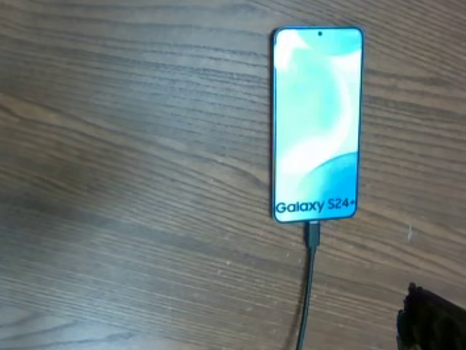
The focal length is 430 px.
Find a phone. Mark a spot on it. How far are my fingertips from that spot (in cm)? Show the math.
Where the fingertips would meet: pixel (167, 314), depth ≈ 9.5 cm
Phone: pixel (319, 51), depth ≈ 33.5 cm
Forward = object depth - fingertip depth = 33.5 - 9.5 = 24.0 cm
Right of the fingertips ≈ 11.6 cm
Down from the fingertips ≈ -12.1 cm
Distance = √(forward² + right² + down²) = √(24.0² + 11.6² + (-12.1)²) = 29.3 cm
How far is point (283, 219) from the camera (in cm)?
35.5
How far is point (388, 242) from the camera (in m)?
0.38
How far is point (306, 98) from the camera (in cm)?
34.0
